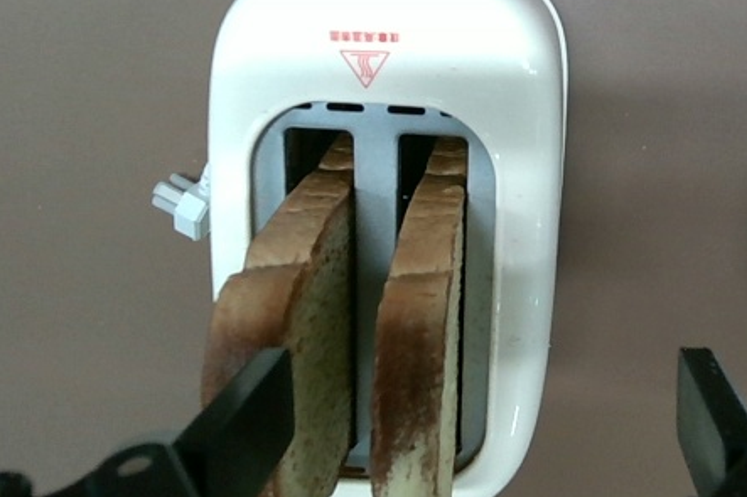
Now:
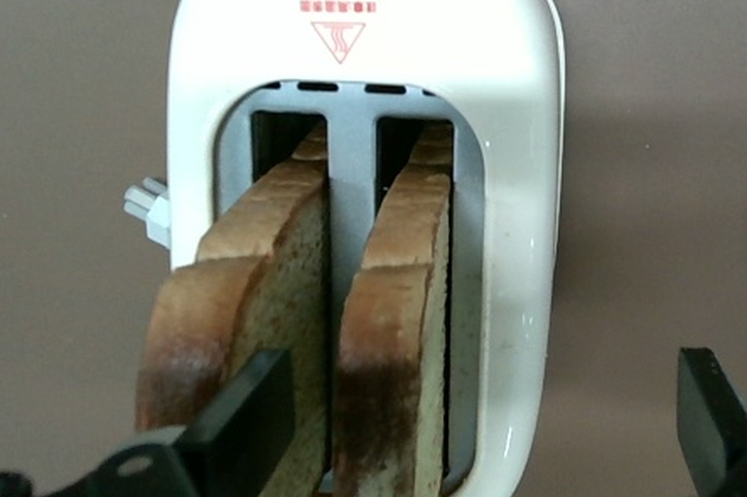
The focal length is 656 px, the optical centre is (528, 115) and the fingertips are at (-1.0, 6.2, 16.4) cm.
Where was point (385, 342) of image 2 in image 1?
[414, 342]
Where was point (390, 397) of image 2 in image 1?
[418, 389]
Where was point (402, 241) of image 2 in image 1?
[425, 252]
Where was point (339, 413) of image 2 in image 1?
[373, 401]
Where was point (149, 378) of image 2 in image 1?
[212, 372]
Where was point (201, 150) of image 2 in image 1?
[240, 163]
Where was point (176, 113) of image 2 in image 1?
[217, 130]
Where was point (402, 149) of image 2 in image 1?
[419, 160]
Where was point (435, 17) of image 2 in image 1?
[452, 46]
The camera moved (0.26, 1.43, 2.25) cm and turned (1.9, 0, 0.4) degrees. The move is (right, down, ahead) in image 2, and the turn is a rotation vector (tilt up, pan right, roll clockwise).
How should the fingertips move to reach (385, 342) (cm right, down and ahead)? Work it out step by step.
In image 1: (414, 342)
Lens distortion: small
Without the rotation = (414, 342) rotated by (-1.9, 0, -0.4) degrees = (414, 367)
Parallax in x = 414 - 385 = 29 px
Pixels from centre = 414 - 528 = -114 px
Depth = (focal length * move right - pixels from centre * move ahead) / parallax = (656 * 0.26 - (-114) * 2.25) / 29 = (170.56 - (-256.5)) / 29 = 427.06 / 29 = 14.7 cm
Right of the camera = (x - centre x) * depth / focal length = (385 - 528) * 14.7 / 656 = -3.2 cm
Down from the camera = (y - centre y) * depth / focal length = (342 - 115) * 14.7 / 656 = 5.1 cm
From the fingertips = (right, down, depth) - fingertips = (-3.2, 5.1, 14.7) - (-1.0, 6.2, 16.4) = (-2.2, -1.1, -1.7) cm
Between the fingers? maybe
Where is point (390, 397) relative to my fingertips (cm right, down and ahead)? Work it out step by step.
In image 1: (418, 389)
Lens distortion: small
Without the rotation = (418, 389) rotated by (-1.9, 0, -0.4) degrees = (418, 416)
Parallax in x = 418 - 390 = 28 px
Pixels from centre = 418 - 528 = -110 px
Depth = (focal length * move right - pixels from centre * move ahead) / parallax = (656 * 0.26 - (-110) * 2.25) / 28 = (170.56 - (-247.5)) / 28 = 418.06 / 28 = 14.9 cm
Right of the camera = (x - centre x) * depth / focal length = (390 - 528) * 14.9 / 656 = -3.1 cm
Down from the camera = (y - centre y) * depth / focal length = (397 - 115) * 14.9 / 656 = 6.4 cm
From the fingertips = (right, down, depth) - fingertips = (-3.1, 6.4, 14.9) - (-1.0, 6.2, 16.4) = (-2.1, 0.2, -1.5) cm
Between the fingers? maybe
